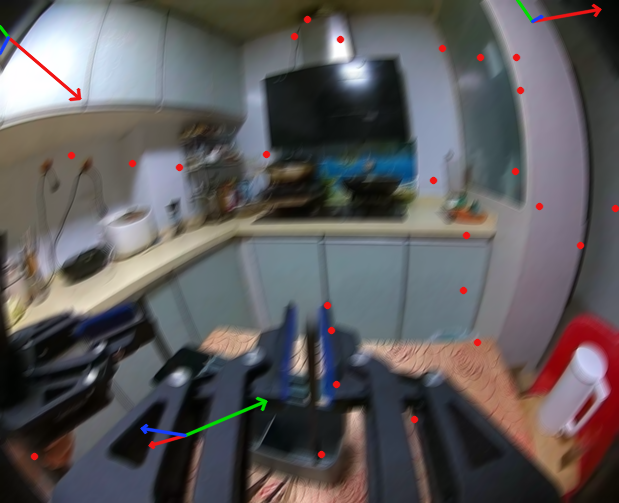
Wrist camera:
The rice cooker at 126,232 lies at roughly 83.7 cm from the camera.
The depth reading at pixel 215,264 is 104.0 cm.
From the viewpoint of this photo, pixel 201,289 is 95.2 cm away.
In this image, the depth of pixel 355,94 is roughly 112.2 cm.
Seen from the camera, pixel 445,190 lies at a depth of 126.7 cm.
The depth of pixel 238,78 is 133.2 cm.
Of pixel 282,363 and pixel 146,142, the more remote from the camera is pixel 146,142.
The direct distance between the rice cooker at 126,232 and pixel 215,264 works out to 45.9 cm.
